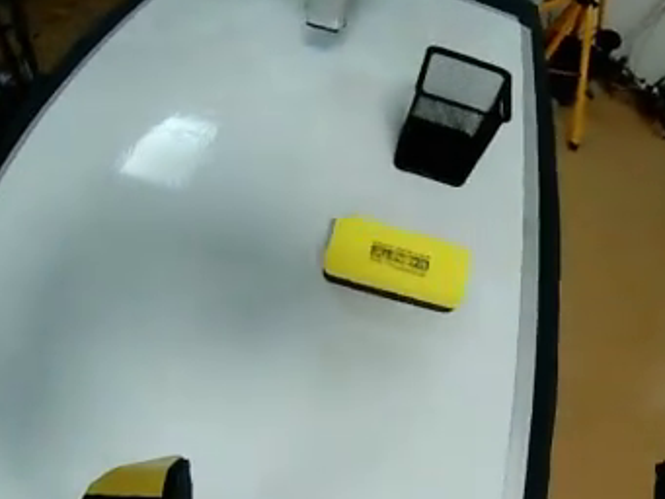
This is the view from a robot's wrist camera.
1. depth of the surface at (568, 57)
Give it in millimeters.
1607 mm
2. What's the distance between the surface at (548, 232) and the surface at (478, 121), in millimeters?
145 mm
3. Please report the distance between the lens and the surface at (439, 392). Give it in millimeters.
286 mm
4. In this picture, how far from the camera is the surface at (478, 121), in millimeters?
301 mm
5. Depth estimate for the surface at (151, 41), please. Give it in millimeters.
456 mm
